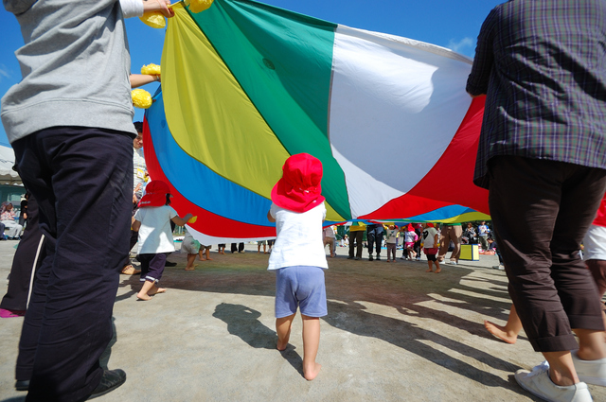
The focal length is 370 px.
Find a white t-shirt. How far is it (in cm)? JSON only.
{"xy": [297, 238], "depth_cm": 151.8}
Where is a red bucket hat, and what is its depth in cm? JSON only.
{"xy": [299, 183], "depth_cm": 155.6}
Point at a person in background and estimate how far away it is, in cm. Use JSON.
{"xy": [155, 235], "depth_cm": 253.8}
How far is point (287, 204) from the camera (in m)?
1.55
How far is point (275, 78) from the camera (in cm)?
223.2
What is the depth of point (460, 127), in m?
2.09
